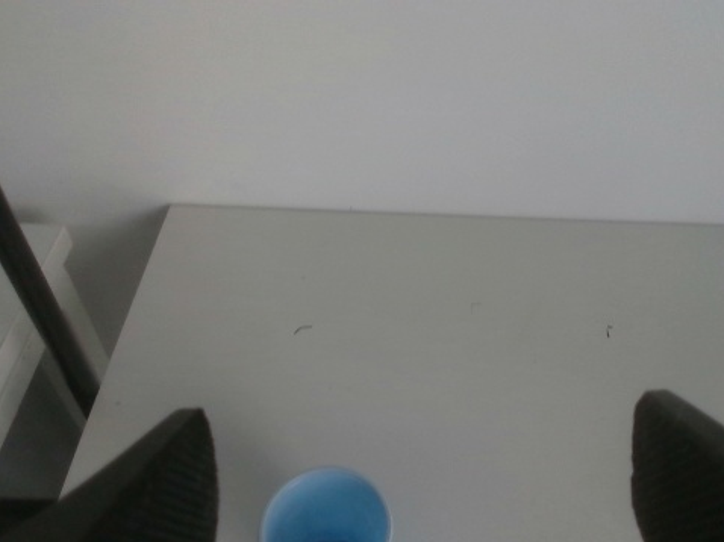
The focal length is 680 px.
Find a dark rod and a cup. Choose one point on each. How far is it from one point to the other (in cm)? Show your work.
Dark rod: pixel (8, 241), depth ≈ 42.2 cm
Cup: pixel (324, 512), depth ≈ 40.7 cm
Gap in the image plane ≈ 25.3 cm
Depth gap = 42.2 − 40.7 = 1.5 cm
Total distance = √(gap in the image plane² + depth gap²) = √(25.3² + 1.5²) = 25.3 cm
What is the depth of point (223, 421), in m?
0.504
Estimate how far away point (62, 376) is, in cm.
50.6
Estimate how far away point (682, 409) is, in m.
0.106
